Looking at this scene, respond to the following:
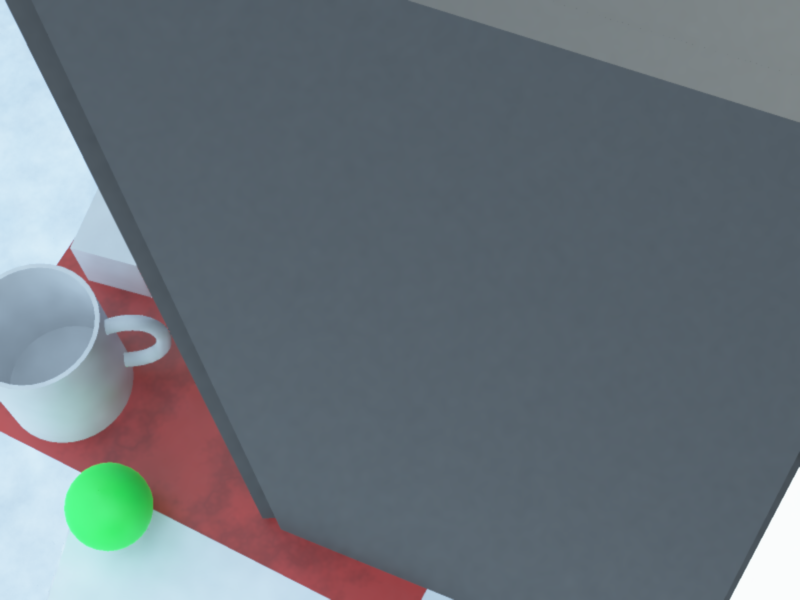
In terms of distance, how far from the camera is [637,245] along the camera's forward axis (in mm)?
449

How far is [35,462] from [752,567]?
115.4 cm

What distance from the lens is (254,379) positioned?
0.722 meters

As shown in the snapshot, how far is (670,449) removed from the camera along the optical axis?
0.580m

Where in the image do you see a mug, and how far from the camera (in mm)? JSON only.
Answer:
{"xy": [54, 343], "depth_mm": 1049}

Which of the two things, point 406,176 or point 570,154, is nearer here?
point 570,154

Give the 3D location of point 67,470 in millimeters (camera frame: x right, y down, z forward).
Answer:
(-417, 214, 1875)

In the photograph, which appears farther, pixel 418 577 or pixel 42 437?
pixel 42 437

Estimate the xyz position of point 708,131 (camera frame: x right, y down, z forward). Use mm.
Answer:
(79, -43, 381)

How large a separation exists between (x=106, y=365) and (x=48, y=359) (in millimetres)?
87

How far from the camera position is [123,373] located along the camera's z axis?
3.318 ft

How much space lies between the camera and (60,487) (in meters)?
1.865

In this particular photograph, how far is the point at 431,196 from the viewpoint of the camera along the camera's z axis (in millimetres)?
476

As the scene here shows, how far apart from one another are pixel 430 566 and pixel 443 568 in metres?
0.012

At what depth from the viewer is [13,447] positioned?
189.3cm

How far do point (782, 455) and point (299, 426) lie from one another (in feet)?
0.950

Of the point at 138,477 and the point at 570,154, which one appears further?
the point at 138,477

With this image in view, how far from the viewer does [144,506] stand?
3.134 feet
